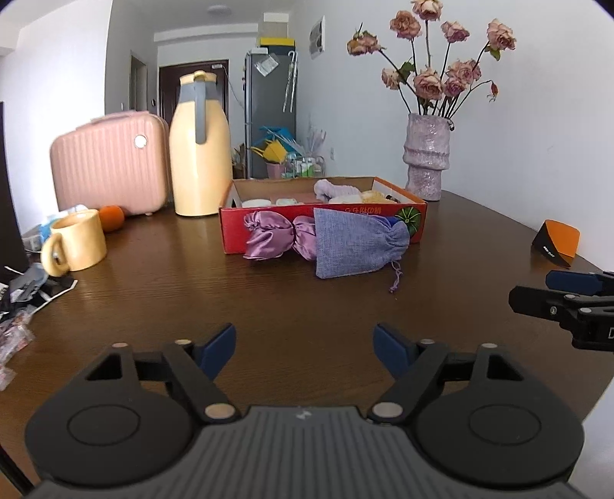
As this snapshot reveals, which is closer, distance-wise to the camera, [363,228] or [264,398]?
[264,398]

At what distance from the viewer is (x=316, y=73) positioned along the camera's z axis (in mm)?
2068

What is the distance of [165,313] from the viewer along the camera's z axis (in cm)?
27.7

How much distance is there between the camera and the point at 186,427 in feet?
0.166

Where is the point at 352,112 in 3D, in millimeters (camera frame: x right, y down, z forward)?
(292, -893, 1599)

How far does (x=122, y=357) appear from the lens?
72mm

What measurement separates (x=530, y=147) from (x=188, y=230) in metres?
0.831

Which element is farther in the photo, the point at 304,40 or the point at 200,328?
the point at 304,40

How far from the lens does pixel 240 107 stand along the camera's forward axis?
4.034 m

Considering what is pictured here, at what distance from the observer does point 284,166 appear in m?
2.417

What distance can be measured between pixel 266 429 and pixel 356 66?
72.18 inches

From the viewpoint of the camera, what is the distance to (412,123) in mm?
667

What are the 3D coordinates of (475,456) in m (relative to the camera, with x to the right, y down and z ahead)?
(0.034, 0.040, 0.039)

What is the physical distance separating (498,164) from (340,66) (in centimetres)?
143.1

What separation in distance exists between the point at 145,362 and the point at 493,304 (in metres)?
0.354

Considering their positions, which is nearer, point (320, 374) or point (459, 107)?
point (320, 374)

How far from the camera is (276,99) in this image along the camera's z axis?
2755 mm

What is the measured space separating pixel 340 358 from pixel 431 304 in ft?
0.444

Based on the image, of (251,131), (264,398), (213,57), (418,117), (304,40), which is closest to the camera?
(264,398)

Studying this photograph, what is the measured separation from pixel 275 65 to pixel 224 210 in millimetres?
2958

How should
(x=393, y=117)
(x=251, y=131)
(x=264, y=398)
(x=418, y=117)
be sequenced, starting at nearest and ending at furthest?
(x=264, y=398) < (x=418, y=117) < (x=393, y=117) < (x=251, y=131)

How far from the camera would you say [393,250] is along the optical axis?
374 mm

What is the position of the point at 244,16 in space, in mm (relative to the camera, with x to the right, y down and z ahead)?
(-847, -3345, 2875)
